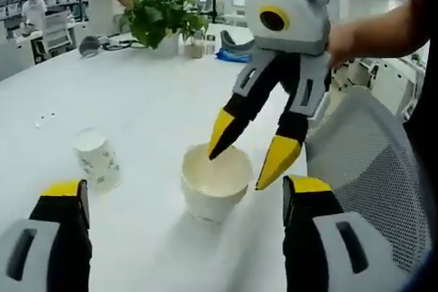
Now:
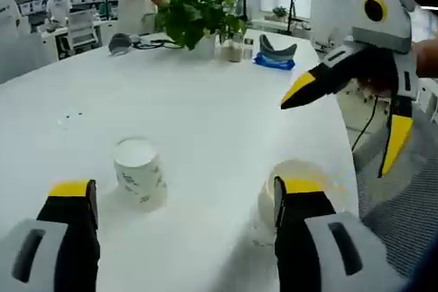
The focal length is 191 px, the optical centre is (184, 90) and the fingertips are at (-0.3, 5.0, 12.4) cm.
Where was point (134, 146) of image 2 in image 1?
[90, 134]
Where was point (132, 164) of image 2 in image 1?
[86, 149]
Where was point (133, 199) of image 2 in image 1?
[91, 180]
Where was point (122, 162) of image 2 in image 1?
[79, 147]
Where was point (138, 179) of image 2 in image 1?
[93, 162]
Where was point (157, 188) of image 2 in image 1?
[109, 170]
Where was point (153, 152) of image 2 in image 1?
[104, 138]
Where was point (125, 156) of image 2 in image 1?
[82, 144]
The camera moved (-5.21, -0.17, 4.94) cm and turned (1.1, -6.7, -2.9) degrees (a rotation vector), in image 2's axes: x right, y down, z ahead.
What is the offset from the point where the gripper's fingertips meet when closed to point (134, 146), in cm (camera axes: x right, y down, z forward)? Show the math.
Match in image 1: (90, 134)
Lens distortion: too large to triangulate
Estimated depth ≈ 21.3 cm
Right of the camera ≈ -5.9 cm
Down from the camera ≈ 6.6 cm
From the fingertips = (right, down, depth) - fingertips = (-5.9, 6.6, 21.3) - (-0.3, 5.0, 12.4) = (-5.6, 1.6, 8.9) cm
Would the fingertips close on that exact spot? no
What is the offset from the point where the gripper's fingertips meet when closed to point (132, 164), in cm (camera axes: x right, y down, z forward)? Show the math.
Match in image 1: (86, 149)
Lens distortion: too large to triangulate
Estimated depth ≈ 18.5 cm
Right of the camera ≈ -5.4 cm
Down from the camera ≈ 7.8 cm
From the fingertips = (right, down, depth) - fingertips = (-5.4, 7.8, 18.5) - (-0.3, 5.0, 12.4) = (-5.1, 2.8, 6.1) cm
Would the fingertips close on that exact spot? no
